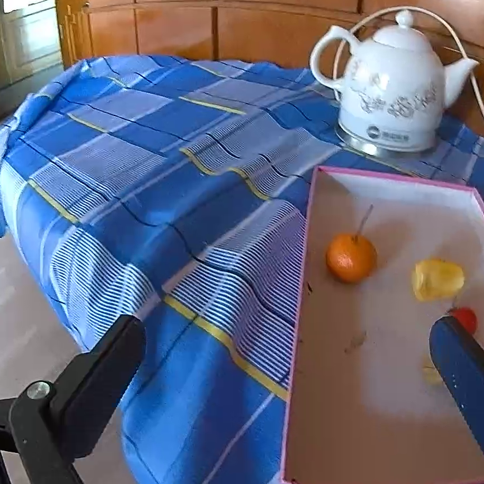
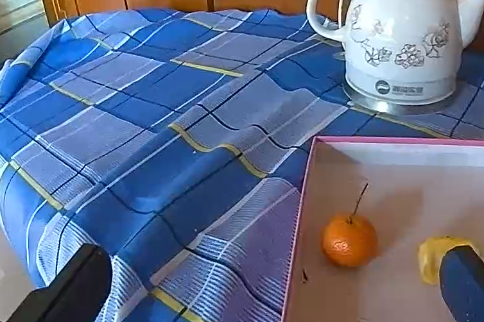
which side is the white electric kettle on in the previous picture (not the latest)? Right.
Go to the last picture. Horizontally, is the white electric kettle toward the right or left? Right.
